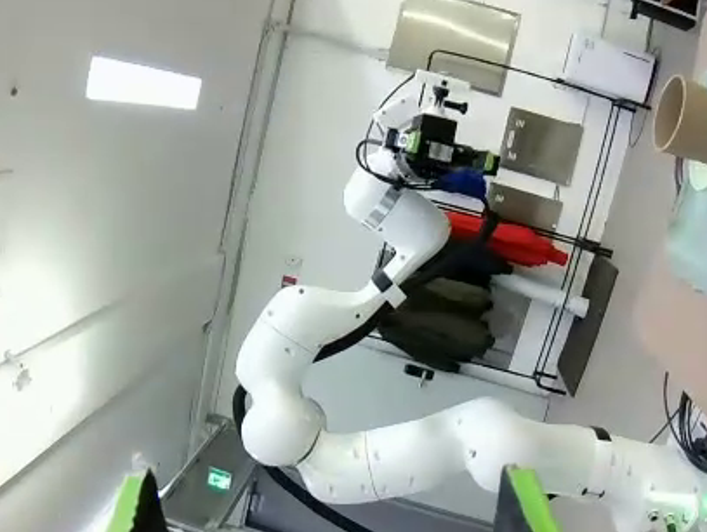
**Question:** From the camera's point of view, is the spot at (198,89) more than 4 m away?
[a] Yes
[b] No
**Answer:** b

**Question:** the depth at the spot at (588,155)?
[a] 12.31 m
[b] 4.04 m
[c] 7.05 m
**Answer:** b

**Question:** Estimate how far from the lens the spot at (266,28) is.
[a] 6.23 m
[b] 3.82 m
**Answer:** b

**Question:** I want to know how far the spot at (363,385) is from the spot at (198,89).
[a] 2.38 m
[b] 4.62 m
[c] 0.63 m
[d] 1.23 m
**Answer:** a

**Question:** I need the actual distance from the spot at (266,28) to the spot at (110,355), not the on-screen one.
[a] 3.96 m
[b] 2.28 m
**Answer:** b

